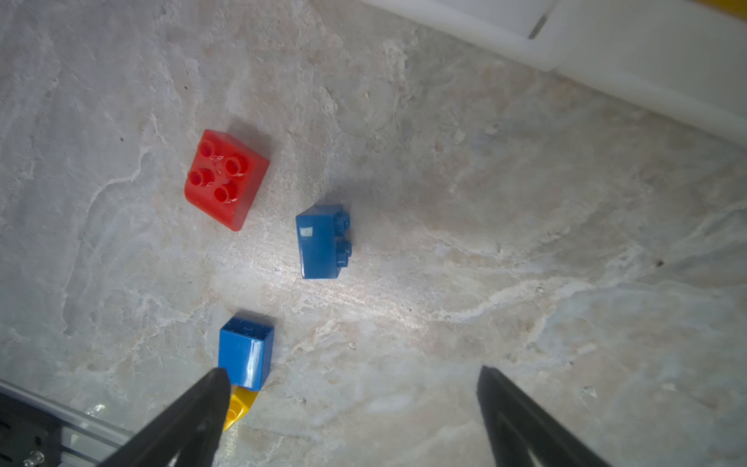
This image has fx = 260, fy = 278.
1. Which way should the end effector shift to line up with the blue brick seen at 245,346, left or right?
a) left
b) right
a)
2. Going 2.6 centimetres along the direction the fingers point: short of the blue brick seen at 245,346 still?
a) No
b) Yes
b)
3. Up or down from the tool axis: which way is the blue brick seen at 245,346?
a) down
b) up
a)
